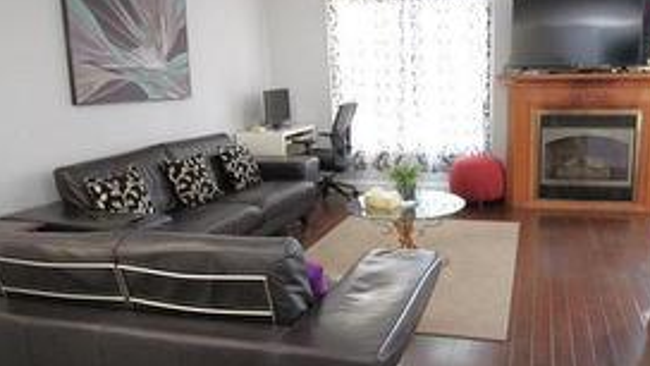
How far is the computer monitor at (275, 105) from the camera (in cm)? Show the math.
Opposite edges: (276, 88), (276, 129)
True span ≈ 41.5 cm
Apparent span = 129 - 88 = 41 px
Focal length ≈ 550 px
Depth = focal length × true span / apparent span = 550 × 41.5 / 41 = 556.7 cm
